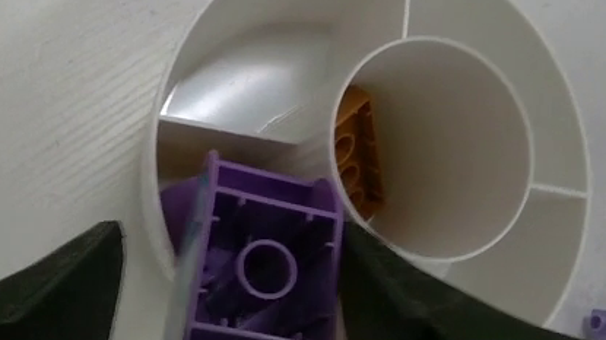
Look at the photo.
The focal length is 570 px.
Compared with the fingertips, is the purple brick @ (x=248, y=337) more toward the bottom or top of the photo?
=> Bottom.
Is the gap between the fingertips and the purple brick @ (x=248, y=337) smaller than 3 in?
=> Yes.
